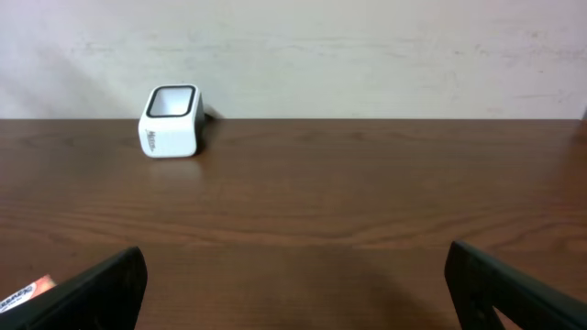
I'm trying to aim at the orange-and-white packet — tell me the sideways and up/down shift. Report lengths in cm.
24.5 centimeters to the left, 14.8 centimeters down
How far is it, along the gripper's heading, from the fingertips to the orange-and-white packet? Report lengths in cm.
12.3 centimeters
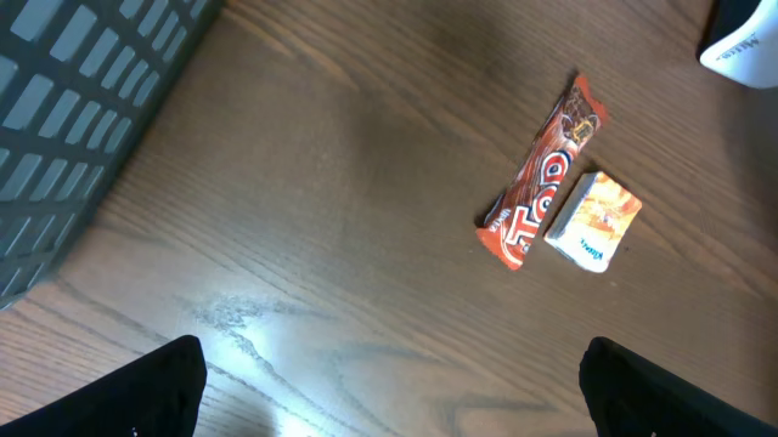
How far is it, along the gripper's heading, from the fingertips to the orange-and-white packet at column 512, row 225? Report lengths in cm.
22.4 centimeters
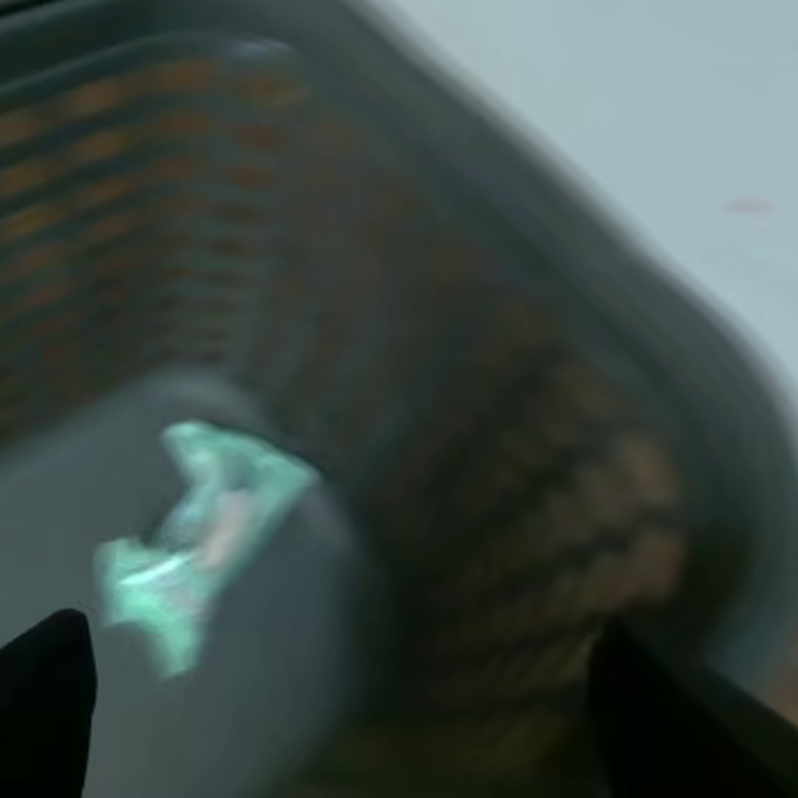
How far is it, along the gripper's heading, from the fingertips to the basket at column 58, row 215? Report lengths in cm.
23.8 centimeters
